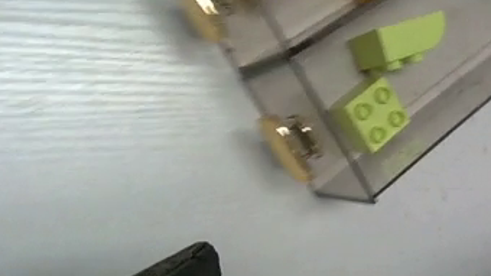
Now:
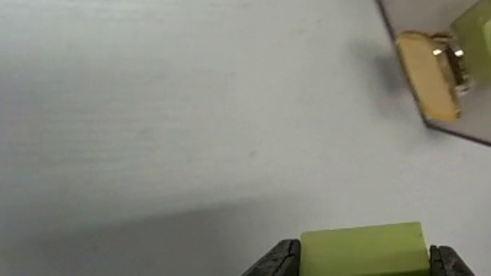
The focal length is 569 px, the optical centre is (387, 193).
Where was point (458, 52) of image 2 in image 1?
[305, 128]
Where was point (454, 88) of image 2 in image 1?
[303, 156]
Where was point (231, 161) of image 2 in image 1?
[136, 230]
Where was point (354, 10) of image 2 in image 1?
[234, 107]
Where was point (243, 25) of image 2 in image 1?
[138, 125]
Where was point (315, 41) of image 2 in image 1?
[202, 133]
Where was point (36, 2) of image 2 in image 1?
out of view
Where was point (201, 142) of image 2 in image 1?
[109, 216]
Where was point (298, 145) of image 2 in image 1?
[195, 215]
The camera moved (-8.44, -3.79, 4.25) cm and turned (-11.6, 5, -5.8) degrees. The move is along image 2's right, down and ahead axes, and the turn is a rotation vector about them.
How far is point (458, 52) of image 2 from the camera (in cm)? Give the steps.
Match in image 1: (305, 128)
Lens distortion: small
Corrected for the turn = (305, 128) rotated by (11.6, -5, 5.8) degrees = (262, -6)
Parallax in x = 262 - 458 = -196 px
Pixels from centre = 262 - 387 = -125 px
Depth = (focal length · move right - pixels from centre · move ahead) / parallax = (569 · (-8.44) - (-125) · 4.25) / (-196) = (-4802.36 - (-531.25)) / (-196) = -4271.11 / (-196) = 21.8 cm
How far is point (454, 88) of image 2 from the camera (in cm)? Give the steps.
Match in image 1: (303, 156)
Lens distortion: small
Corrected for the turn = (303, 156) rotated by (11.6, -5, 5.8) degrees = (258, 24)
Parallax in x = 258 - 454 = -196 px
Pixels from centre = 258 - 387 = -129 px
Depth = (focal length · move right - pixels from centre · move ahead) / parallax = (569 · (-8.44) - (-129) · 4.25) / (-196) = (-4802.36 - (-548.25)) / (-196) = -4254.11 / (-196) = 21.7 cm
